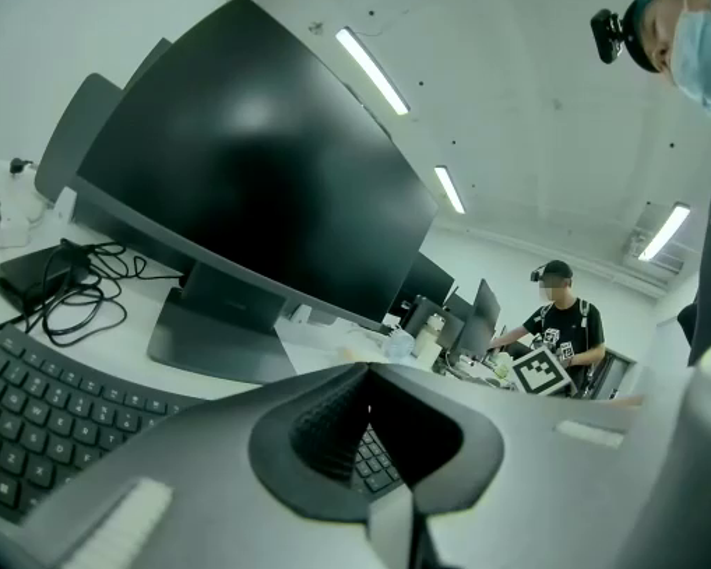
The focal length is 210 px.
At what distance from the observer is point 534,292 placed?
10.485ft

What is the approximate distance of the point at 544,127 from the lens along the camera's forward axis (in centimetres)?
157.9

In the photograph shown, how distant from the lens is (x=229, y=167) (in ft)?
0.653

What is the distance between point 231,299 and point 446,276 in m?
1.161

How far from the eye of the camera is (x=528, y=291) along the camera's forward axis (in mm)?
3270

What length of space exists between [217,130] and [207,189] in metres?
0.068

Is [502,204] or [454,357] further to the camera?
[502,204]

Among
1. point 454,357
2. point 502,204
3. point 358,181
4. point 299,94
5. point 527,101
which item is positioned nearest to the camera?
point 299,94

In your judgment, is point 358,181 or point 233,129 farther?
point 358,181

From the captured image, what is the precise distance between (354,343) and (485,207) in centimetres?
436.3

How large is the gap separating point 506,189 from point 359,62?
10.035 feet

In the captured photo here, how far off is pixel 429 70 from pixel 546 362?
313.8 centimetres

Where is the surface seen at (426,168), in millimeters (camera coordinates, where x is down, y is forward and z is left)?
(-2197, 3507, -1357)

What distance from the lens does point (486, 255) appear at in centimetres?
393.0

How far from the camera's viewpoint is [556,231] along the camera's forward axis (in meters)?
2.993

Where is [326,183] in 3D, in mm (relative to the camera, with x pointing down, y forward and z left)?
(-142, 276, 43)

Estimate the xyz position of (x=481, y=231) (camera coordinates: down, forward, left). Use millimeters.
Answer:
(-1106, 4028, -2727)

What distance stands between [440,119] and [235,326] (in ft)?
11.423

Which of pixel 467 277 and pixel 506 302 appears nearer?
pixel 506 302

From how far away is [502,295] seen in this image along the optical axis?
3.520 metres

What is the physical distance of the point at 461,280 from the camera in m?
4.036

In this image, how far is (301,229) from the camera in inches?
10.97

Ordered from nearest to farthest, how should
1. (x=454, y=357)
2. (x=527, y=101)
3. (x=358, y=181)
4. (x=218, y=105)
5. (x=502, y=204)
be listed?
1. (x=218, y=105)
2. (x=358, y=181)
3. (x=454, y=357)
4. (x=527, y=101)
5. (x=502, y=204)
